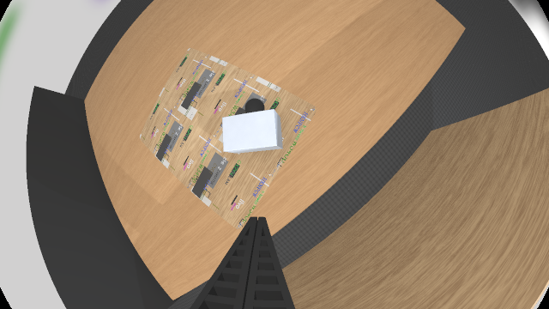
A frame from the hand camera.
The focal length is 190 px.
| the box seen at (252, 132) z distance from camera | 34.8 centimeters |
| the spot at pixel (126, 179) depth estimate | 51.0 centimeters |
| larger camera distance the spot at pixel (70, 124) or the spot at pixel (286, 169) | The spot at pixel (70, 124) |
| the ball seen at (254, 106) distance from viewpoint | 37.6 centimeters |
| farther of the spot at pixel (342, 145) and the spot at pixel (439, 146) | The spot at pixel (439, 146) |
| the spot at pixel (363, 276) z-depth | 46.5 centimeters |
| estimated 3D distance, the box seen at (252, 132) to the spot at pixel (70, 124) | 92.9 centimeters |
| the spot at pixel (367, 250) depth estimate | 58.4 centimeters |
